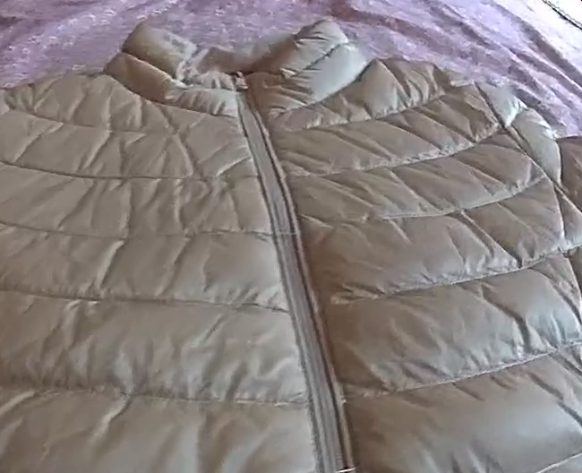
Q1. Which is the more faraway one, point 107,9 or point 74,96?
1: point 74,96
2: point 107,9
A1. 2

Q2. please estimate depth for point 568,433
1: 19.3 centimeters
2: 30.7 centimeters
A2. 1

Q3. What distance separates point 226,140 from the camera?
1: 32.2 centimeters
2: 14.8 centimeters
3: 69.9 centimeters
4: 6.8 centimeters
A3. 1

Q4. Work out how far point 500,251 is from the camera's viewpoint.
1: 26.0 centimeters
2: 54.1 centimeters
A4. 1

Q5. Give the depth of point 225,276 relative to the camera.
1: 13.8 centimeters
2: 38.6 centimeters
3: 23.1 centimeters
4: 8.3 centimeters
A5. 3

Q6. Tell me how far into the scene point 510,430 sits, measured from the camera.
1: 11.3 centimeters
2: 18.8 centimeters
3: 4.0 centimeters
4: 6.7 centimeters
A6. 2

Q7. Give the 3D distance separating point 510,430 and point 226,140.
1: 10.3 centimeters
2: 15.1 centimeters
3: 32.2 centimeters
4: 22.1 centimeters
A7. 4

